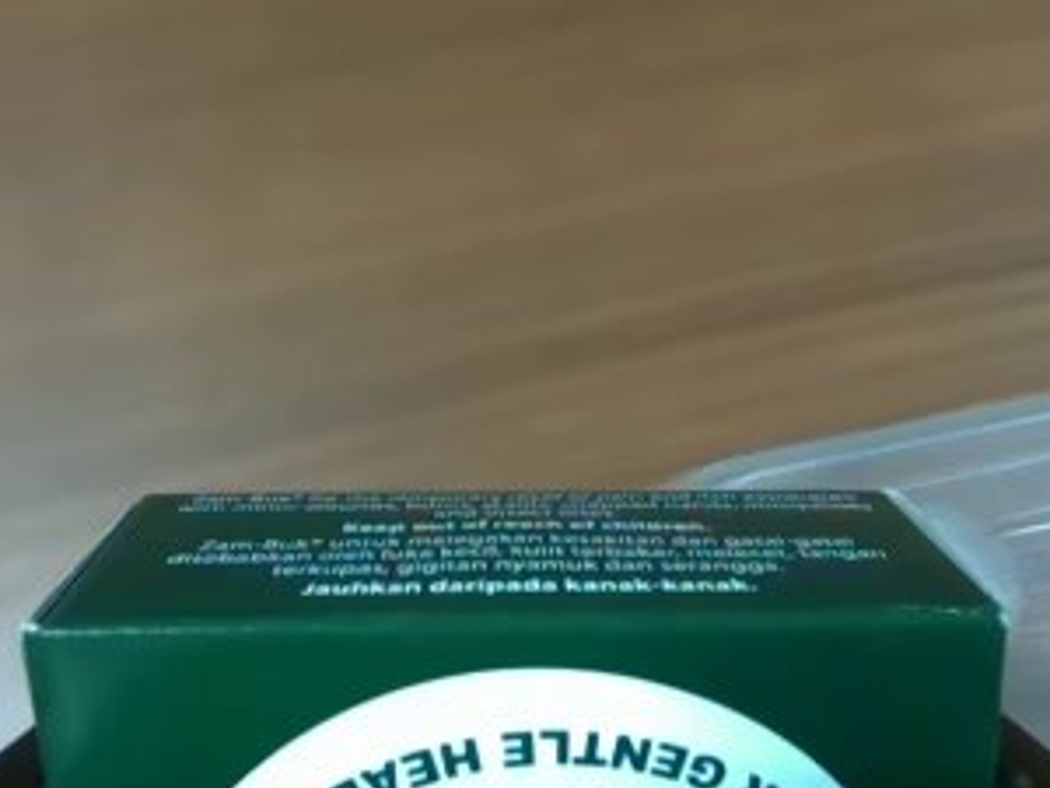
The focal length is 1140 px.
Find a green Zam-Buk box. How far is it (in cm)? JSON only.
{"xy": [586, 726], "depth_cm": 6.9}
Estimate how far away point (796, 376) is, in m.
0.365
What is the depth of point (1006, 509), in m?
0.343
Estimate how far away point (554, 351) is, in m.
0.373
